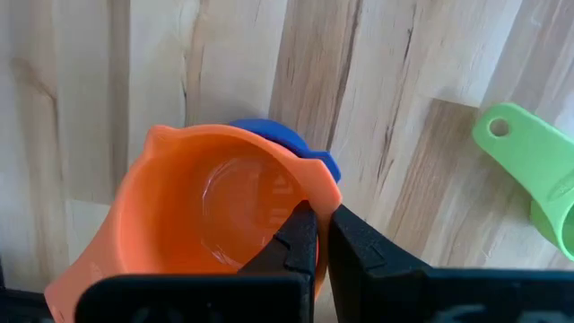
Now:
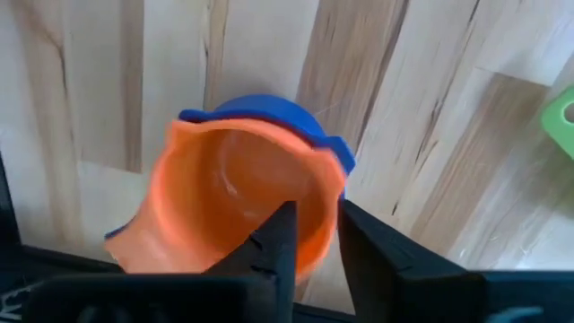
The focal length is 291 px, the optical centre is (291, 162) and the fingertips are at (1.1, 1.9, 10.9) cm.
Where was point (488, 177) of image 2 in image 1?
[442, 188]
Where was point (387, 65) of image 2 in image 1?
[342, 97]
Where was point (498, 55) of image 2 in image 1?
[432, 84]
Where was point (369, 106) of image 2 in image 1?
[330, 133]
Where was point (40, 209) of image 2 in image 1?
[27, 252]
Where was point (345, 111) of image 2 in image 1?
[310, 138]
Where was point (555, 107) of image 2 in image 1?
[482, 123]
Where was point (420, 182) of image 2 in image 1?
[383, 198]
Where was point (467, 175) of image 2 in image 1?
[424, 188]
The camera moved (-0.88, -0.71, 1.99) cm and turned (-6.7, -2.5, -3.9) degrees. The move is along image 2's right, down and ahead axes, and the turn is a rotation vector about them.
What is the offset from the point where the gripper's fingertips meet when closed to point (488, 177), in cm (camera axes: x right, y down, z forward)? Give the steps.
Same point in image 1: (442, 188)
Lens distortion: small
With the camera's turn undone = (442, 188) rotated by (6.7, 2.5, 3.9) degrees = (457, 165)
Parallax in x = 457 − 488 = -31 px
Pixels from centre = 457 − 291 = 166 px
Depth = (focal length × move right − pixels from centre × move ahead) / parallax = (291 × (-0.88) − 166 × 1.99) / (-31) = (-256.08 − 330.34) / (-31) = -586.42 / (-31) = 18.9 cm
Right of the camera = (x − centre x) × depth / focal length = (488 − 291) × 18.9 / 291 = 12.8 cm
Down from the camera = (y − centre y) × depth / focal length = (177 − 162) × 18.9 / 291 = 1.0 cm
From the fingertips = (right, down, depth) − fingertips = (12.8, 1.0, 18.9) − (1.1, 1.9, 10.9) = (11.7, -0.9, 8.0) cm
Would the fingertips close on that exact spot? no
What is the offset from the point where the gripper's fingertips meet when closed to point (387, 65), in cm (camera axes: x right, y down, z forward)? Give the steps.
Same point in image 1: (342, 97)
Lens distortion: small
With the camera's turn undone = (342, 97) rotated by (6.7, 2.5, 3.9) degrees = (363, 64)
Parallax in x = 363 − 387 = -24 px
Pixels from centre = 363 − 291 = 72 px
Depth = (focal length × move right − pixels from centre × move ahead) / parallax = (291 × (-0.88) − 72 × 1.99) / (-24) = (-256.08 − 143.28) / (-24) = -399.36 / (-24) = 16.6 cm
Right of the camera = (x − centre x) × depth / focal length = (387 − 291) × 16.6 / 291 = 5.5 cm
Down from the camera = (y − centre y) × depth / focal length = (65 − 162) × 16.6 / 291 = -5.5 cm
From the fingertips = (right, down, depth) − fingertips = (5.5, -5.5, 16.6) − (1.1, 1.9, 10.9) = (4.4, -7.4, 5.7) cm
Would the fingertips close on that exact spot? no
